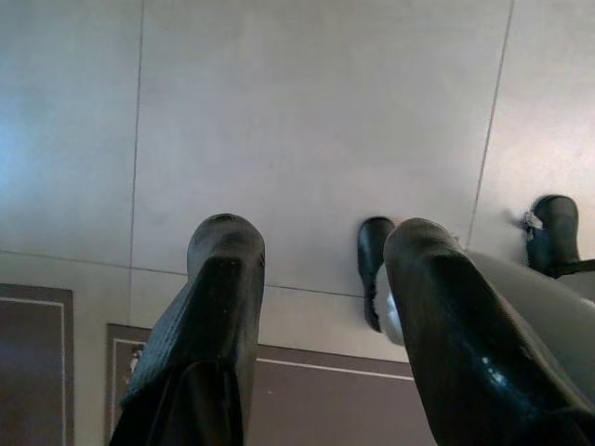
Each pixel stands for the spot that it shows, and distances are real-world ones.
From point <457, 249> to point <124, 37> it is 69.1 cm.
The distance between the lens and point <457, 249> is 8.2 cm.
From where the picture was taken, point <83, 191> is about 65.7 cm away.
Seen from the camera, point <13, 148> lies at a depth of 66.0 cm.
